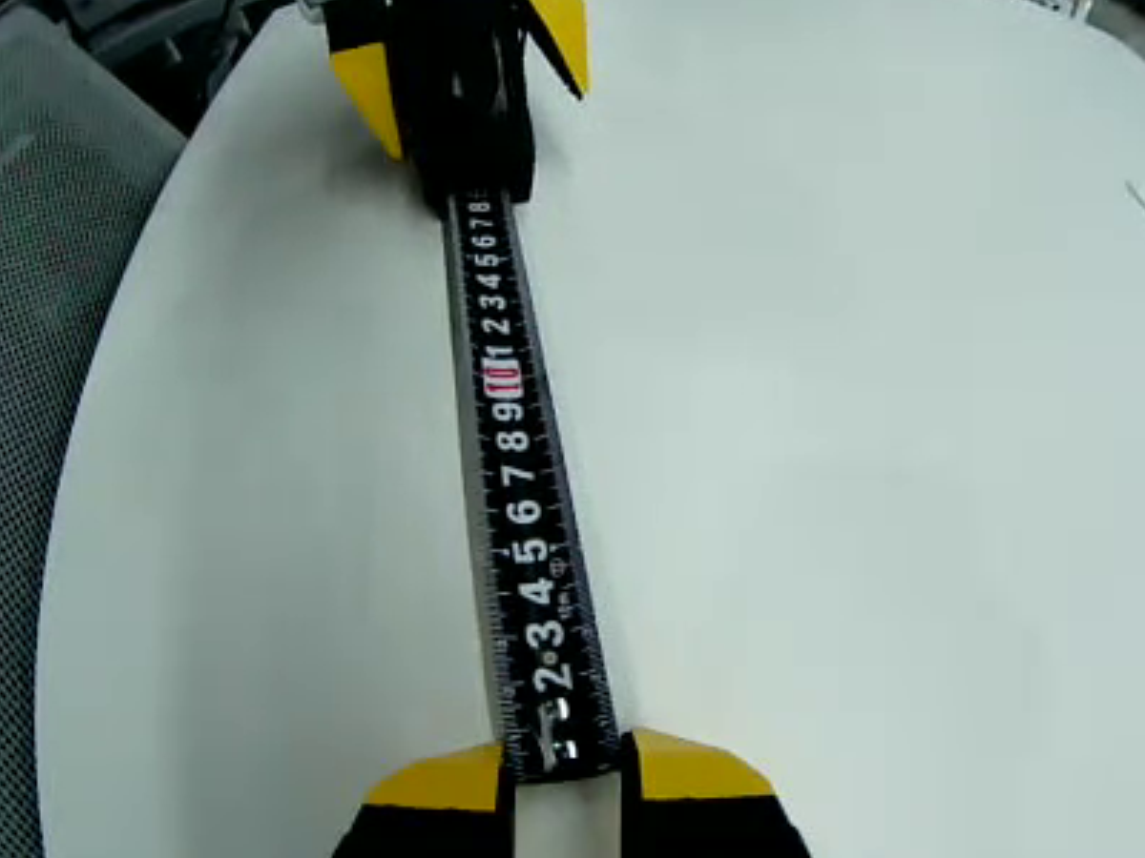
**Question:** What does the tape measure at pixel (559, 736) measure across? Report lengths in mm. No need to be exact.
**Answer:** Around 23 millimetres.

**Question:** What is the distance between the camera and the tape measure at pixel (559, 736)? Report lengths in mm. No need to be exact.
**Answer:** Around 116 millimetres.

